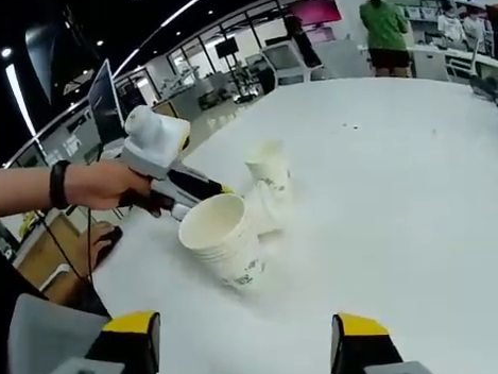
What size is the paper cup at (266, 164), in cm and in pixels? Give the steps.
True size ~ 8.1 cm
Edges: (261, 143), (274, 190)
Apparent size = sqrt((274 - 261)**2 + (190 - 143)**2) = 49 px
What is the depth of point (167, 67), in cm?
494.3
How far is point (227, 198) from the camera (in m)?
0.239
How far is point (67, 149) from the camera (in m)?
4.048
